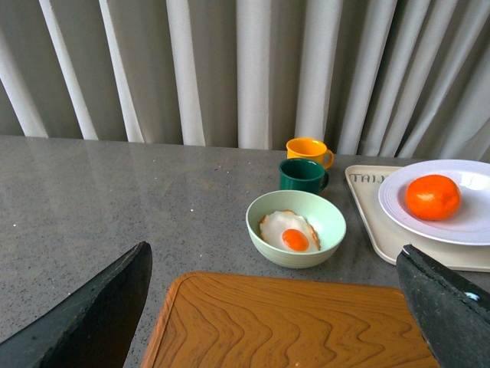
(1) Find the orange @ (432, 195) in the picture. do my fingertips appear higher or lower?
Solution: lower
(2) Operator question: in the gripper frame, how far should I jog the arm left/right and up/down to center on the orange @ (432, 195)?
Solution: right by 273 millimetres, down by 167 millimetres
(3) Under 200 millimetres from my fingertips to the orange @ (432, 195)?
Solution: no
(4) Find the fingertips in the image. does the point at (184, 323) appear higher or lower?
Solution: lower
